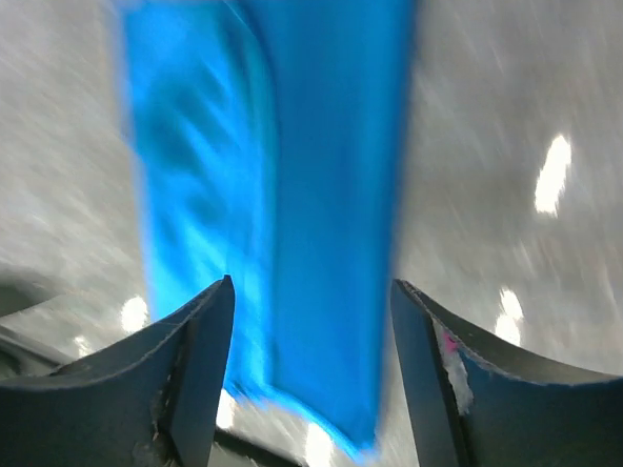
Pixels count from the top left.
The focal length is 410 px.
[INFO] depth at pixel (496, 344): 0.088 meters
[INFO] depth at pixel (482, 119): 0.171 meters
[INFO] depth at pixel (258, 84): 0.206 meters
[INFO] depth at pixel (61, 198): 0.300 meters
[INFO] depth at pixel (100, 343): 0.339 meters
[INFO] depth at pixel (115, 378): 0.067 meters
